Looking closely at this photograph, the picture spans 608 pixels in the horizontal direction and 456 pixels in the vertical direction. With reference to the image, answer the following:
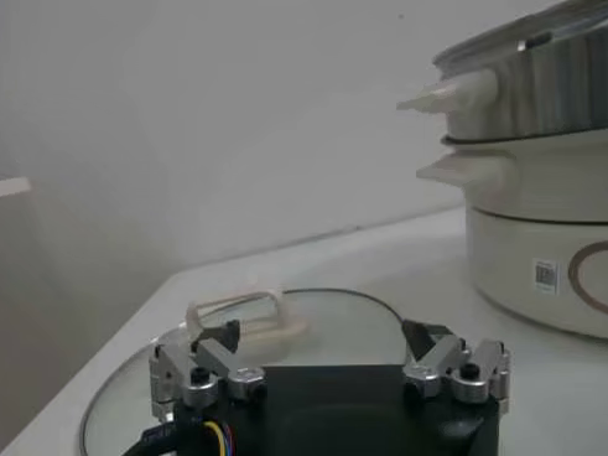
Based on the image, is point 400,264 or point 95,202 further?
point 95,202

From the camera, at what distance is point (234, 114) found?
0.684m

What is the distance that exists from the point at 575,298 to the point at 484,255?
0.085m

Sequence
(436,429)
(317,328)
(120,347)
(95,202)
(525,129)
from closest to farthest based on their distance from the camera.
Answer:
(436,429)
(525,129)
(317,328)
(120,347)
(95,202)

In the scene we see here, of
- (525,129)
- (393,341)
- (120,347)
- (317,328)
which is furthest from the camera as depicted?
(120,347)

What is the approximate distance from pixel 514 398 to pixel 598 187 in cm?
13.8

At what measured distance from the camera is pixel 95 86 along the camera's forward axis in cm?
67.6

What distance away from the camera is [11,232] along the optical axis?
2.420 ft

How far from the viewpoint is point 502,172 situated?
0.918ft

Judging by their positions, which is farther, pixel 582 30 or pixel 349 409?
pixel 582 30

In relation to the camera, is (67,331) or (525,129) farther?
(67,331)

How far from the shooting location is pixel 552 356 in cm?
28.1

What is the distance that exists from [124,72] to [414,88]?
48.0 cm

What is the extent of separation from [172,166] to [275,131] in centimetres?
18.9

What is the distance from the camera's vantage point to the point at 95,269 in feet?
2.469

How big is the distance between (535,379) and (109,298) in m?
0.724

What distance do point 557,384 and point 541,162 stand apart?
14.1cm

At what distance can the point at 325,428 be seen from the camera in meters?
0.141

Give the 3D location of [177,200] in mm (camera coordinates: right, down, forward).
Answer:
(-224, -49, 719)

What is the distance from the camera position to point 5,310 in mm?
775

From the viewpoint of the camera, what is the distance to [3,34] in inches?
25.90

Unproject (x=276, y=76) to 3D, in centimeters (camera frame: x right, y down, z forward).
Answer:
(-4.5, -24.9, 66.9)

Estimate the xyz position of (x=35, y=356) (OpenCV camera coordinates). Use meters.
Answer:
(-0.538, 0.256, 0.799)
